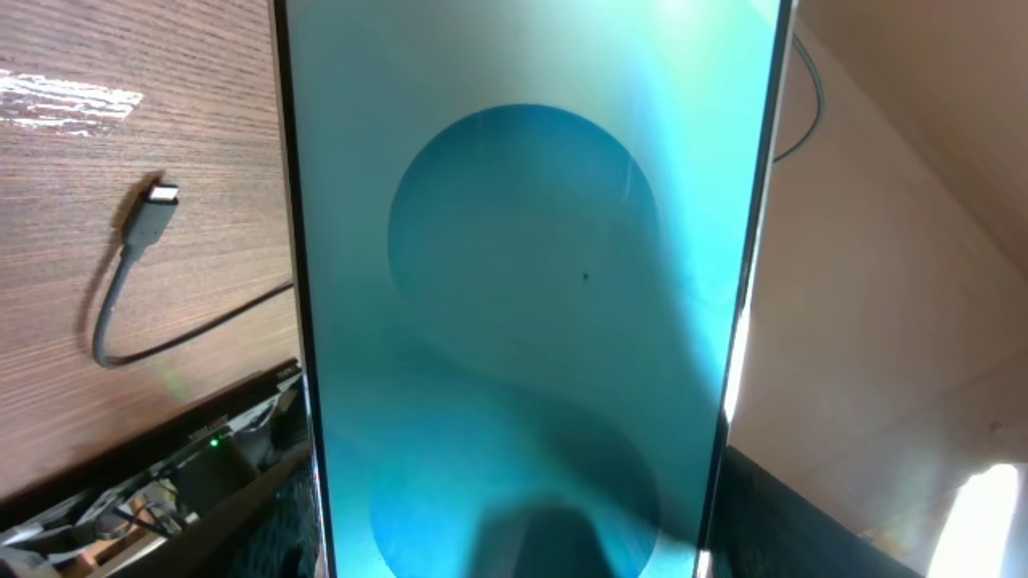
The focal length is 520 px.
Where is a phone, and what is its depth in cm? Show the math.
Location: (530, 135)
Endpoints: (297, 289), (749, 289)
Span in pixels = 749 - 297 = 452 px
True span: about 6.9 cm
Distance = focal length * true span / span in pixels = 520 * 6.9 / 452 = 7.9 cm
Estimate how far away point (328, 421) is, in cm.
8.6
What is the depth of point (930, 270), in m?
0.732
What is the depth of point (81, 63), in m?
0.126
